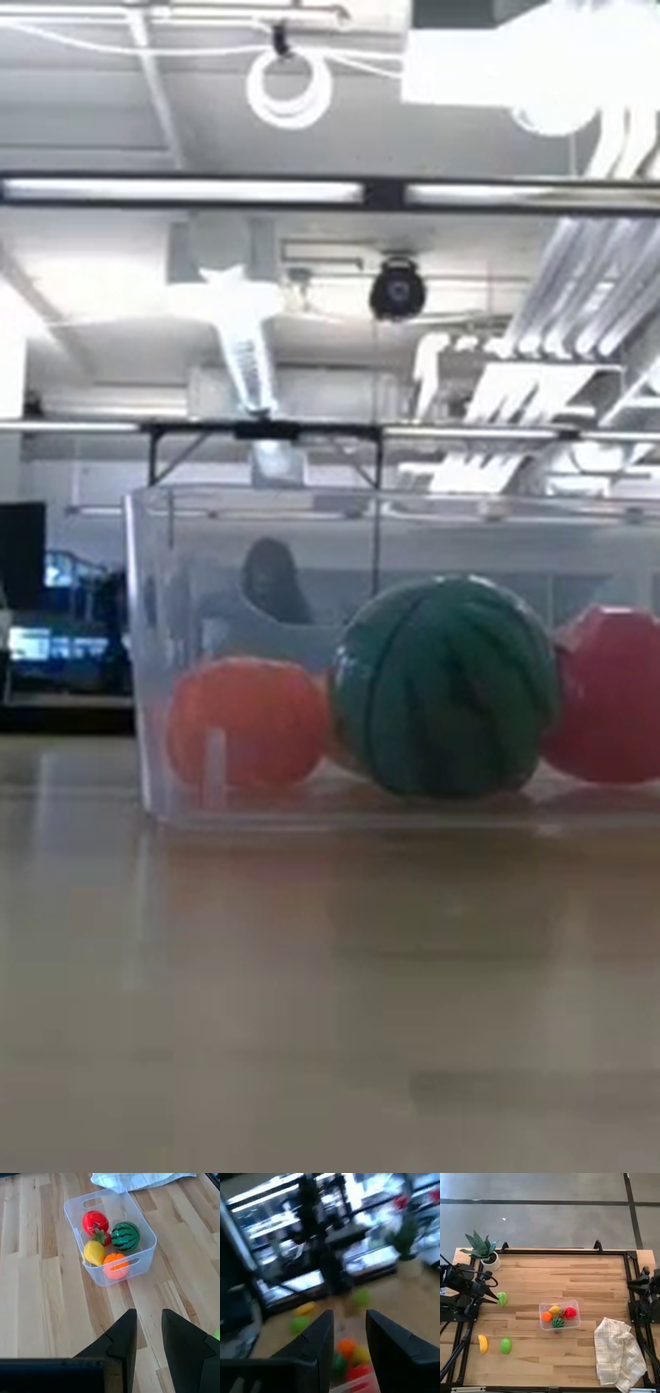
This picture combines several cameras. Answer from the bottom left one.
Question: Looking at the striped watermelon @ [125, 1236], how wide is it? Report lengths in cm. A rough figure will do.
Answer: 6

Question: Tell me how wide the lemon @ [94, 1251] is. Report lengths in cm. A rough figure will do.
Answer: 4

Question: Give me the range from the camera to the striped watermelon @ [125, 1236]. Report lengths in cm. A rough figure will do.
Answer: 40

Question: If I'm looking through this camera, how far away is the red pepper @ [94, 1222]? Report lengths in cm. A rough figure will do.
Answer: 43

